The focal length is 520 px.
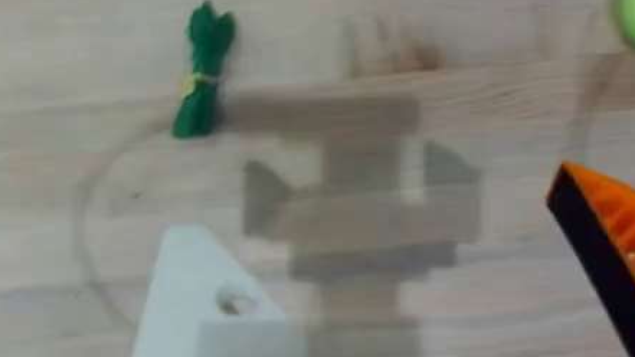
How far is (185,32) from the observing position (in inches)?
17.21

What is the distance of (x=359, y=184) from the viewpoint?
1.417 feet

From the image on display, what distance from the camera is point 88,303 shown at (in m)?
0.416

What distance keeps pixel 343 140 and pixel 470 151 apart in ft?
0.345

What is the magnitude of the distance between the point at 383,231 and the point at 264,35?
7.48 inches

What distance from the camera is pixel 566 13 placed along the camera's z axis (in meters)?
0.447

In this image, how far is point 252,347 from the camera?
12.1cm

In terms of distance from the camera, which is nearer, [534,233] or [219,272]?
[219,272]

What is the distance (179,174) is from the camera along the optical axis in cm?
42.7

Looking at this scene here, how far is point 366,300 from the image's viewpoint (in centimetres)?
42.6

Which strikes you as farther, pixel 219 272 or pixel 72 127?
pixel 72 127

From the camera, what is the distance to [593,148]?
442 mm

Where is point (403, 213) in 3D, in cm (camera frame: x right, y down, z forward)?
(7.1, 2.9, 43.2)

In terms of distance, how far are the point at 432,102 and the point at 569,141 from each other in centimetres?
11.8

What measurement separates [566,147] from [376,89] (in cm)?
16.5

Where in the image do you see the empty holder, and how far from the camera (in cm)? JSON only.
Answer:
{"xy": [208, 318], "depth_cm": 12.7}

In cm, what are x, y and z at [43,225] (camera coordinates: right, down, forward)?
(-22.2, 3.8, 42.0)
